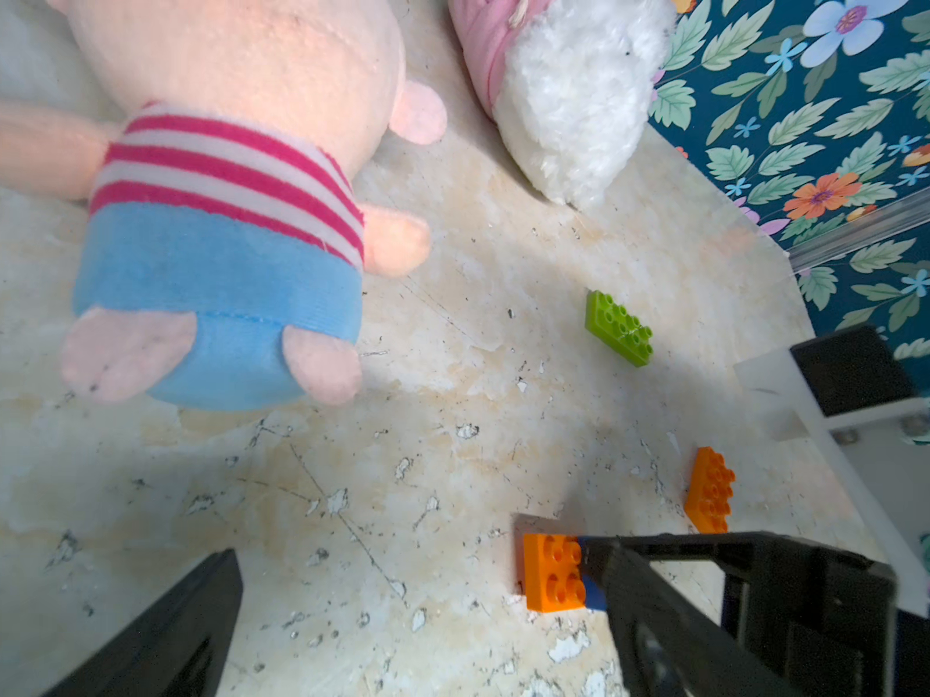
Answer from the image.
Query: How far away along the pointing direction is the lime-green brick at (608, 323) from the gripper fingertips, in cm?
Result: 20.5
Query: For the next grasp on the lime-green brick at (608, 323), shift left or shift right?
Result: right
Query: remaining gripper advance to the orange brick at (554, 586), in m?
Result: 0.056
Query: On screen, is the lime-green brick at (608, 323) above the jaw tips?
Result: yes
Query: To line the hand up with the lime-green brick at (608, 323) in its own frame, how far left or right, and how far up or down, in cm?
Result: 13.5 to the right and 2.6 down
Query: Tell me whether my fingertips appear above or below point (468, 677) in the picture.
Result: above
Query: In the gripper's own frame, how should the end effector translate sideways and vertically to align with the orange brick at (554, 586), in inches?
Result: 2.4 to the right and 3.6 down
